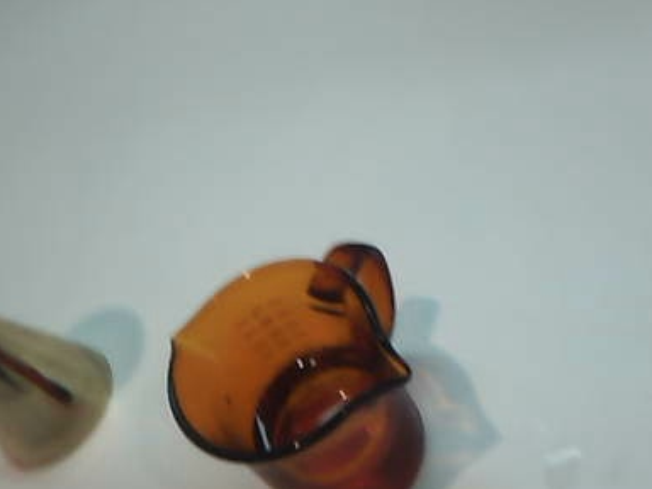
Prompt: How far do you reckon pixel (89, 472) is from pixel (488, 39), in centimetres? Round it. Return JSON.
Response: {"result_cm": 24}

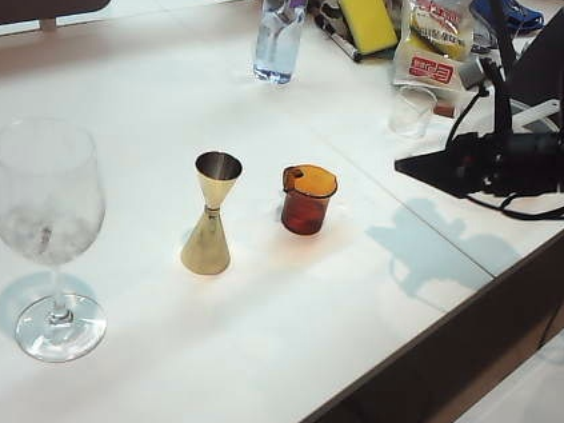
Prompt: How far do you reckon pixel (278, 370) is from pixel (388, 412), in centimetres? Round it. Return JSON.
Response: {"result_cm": 90}

